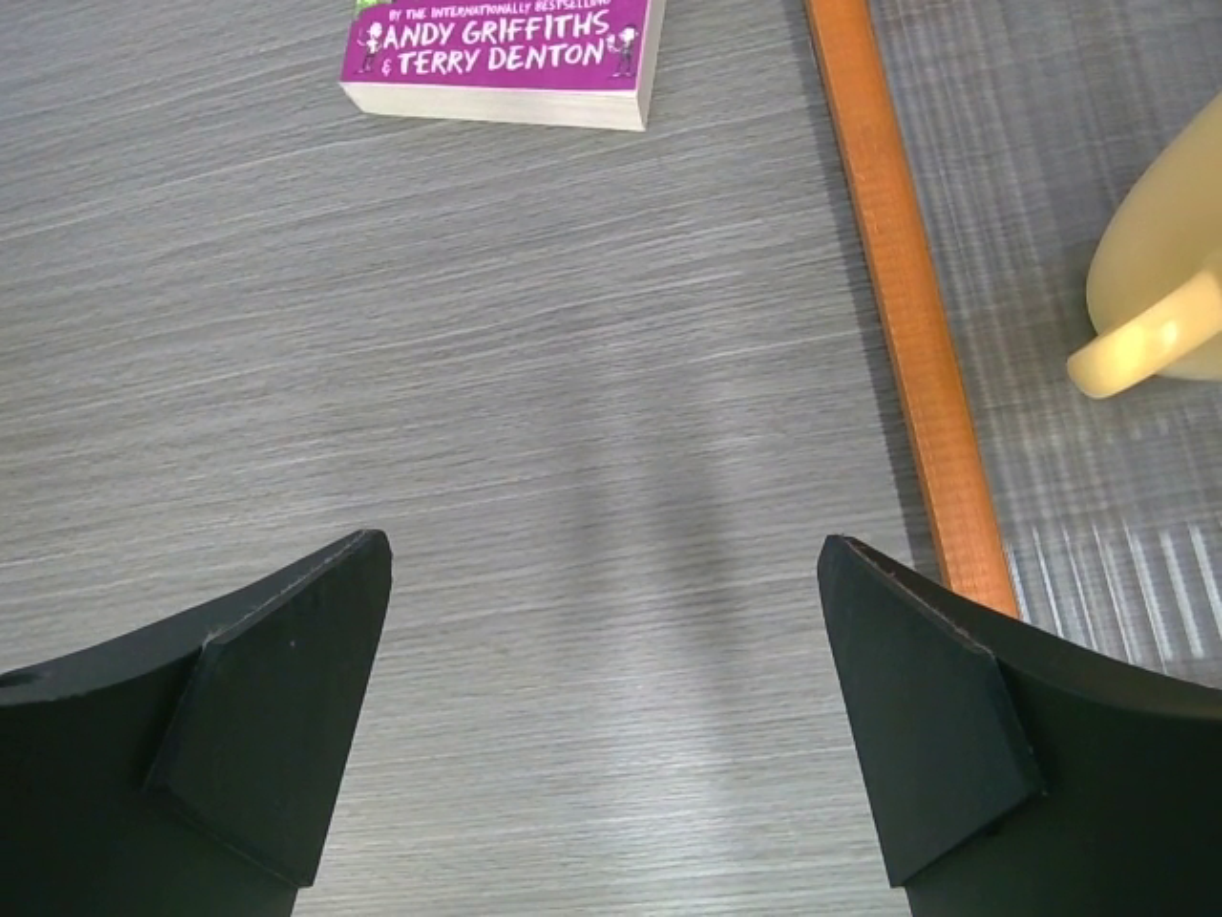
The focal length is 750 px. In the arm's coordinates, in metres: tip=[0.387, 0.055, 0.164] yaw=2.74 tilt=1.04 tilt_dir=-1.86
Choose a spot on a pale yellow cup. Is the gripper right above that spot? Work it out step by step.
Pale yellow cup: pixel (1165, 266)
Spot straight below the gripper: (670, 560)
Error right in the picture ≈ 0.141 m
Error up in the picture ≈ 0.077 m
Picture right, in the arm's axes = (cos(yaw), sin(yaw)) = (cos(2.74), sin(2.74)) = (-0.920, 0.391)
Picture up, in the arm's axes = (-sin(yaw), cos(yaw)) = (-0.391, -0.920)
Move = error right · picture right + error up · picture up = 0.141 · (-0.920, 0.391) + 0.077 · (-0.391, -0.920) = (-0.160, -0.016) m
Target = tip + move = (0.387, 0.055) + (-0.160, -0.016) = (0.227, 0.039) m
Distance to move = √((-0.160)² + (-0.016)²) = 0.161 m
Lined up (within 0.02 m)? 0.161 ≥ 0.02, so no
